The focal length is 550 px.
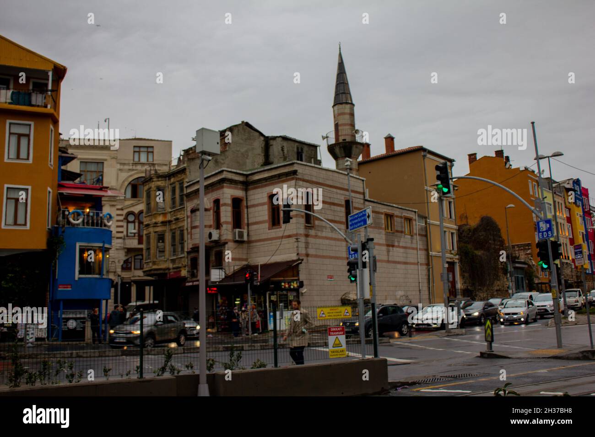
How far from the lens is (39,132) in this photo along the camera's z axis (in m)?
29.1

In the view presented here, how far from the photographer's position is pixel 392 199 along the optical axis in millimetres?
48625

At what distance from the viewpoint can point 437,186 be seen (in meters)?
19.5

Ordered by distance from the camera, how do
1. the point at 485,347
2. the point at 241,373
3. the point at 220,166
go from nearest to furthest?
1. the point at 241,373
2. the point at 485,347
3. the point at 220,166

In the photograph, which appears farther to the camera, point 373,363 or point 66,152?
point 66,152

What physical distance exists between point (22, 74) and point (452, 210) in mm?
36170

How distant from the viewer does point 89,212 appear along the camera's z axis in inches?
1251

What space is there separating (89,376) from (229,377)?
2.56 meters

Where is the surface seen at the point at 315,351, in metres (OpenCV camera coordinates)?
(0.40, 3.05, 12.68)

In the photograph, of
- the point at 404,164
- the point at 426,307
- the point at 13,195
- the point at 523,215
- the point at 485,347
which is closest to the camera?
the point at 485,347

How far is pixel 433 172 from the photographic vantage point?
1897 inches

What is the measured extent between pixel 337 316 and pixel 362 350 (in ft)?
3.34

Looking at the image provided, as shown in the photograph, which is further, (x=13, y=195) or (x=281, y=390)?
(x=13, y=195)

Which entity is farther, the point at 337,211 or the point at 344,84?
the point at 344,84

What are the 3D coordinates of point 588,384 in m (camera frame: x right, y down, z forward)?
(6.11, 3.49, 11.63)

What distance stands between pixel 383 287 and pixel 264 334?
28798 mm

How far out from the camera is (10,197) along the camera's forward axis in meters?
28.1

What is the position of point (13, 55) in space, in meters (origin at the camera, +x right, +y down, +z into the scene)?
(-15.23, -8.77, 29.72)

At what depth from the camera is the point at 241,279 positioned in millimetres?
33469

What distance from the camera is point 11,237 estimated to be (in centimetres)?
2775

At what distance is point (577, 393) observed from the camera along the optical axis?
10.3 meters

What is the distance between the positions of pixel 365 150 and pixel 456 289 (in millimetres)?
17024

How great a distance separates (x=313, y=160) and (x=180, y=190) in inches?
461
